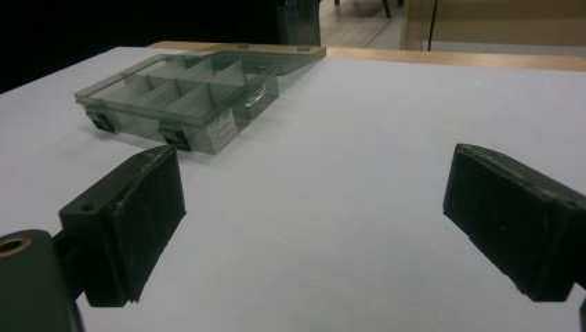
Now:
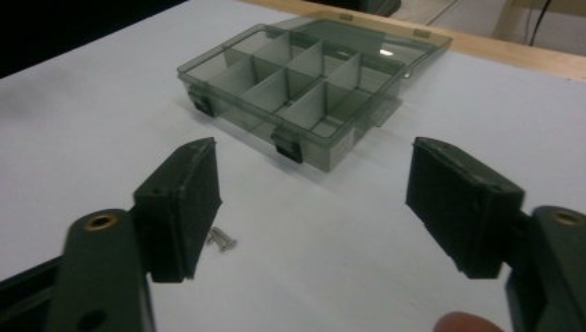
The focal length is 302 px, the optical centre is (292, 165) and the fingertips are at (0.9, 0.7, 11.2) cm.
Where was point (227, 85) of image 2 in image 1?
[121, 99]
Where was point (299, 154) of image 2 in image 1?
[185, 142]
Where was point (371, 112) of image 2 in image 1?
[244, 99]
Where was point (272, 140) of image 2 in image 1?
[161, 135]
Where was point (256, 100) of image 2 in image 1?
[148, 107]
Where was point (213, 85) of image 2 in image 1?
[106, 99]
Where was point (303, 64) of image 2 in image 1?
[193, 76]
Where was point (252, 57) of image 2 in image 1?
[147, 77]
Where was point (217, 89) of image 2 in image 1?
[110, 102]
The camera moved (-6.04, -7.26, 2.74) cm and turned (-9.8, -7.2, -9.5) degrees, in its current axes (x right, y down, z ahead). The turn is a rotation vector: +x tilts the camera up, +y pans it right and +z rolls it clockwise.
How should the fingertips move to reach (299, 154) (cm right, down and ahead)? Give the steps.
Match in image 1: (185, 142)
Lens distortion: small
Corrected for the turn = (185, 142) rotated by (9.8, 7.2, 9.5) degrees = (233, 76)
Shift in y = 76 - 154 = -78 px
Pixels from centre = 76 - 165 = -89 px
Depth = (focal length * move down - pixels from centre * move ahead) / shift = (302 * (-7.26) - (-89) * 2.74) / (-78) = (-2192.52 - (-243.86)) / (-78) = -1948.66 / (-78) = 25.0 cm
Right of the camera = (x - centre x) * depth / focal length = (299 - 292) * 25.0 / 302 = 0.6 cm
Down from the camera = (y - centre y) * depth / focal length = (154 - 165) * 25.0 / 302 = -0.9 cm
From the fingertips = (right, down, depth) - fingertips = (0.6, -0.9, 25.0) - (0.9, 0.7, 11.2) = (-0.3, -1.6, 13.8) cm
Between the fingers? no
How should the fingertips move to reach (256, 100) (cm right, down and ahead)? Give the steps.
Match in image 1: (148, 107)
Lens distortion: small
Corrected for the turn = (148, 107) rotated by (9.8, 7.2, 9.5) degrees = (201, 35)
Shift in y = 35 - 100 = -65 px
Pixels from centre = 35 - 165 = -130 px
Depth = (focal length * move down - pixels from centre * move ahead) / shift = (302 * (-7.26) - (-130) * 2.74) / (-65) = (-2192.52 - (-356.2)) / (-65) = -1836.32 / (-65) = 28.3 cm
Right of the camera = (x - centre x) * depth / focal length = (256 - 292) * 28.3 / 302 = -3.4 cm
Down from the camera = (y - centre y) * depth / focal length = (100 - 165) * 28.3 / 302 = -6.1 cm
From the fingertips = (right, down, depth) - fingertips = (-3.4, -6.1, 28.3) - (0.9, 0.7, 11.2) = (-4.3, -6.8, 17.1) cm
Between the fingers? no
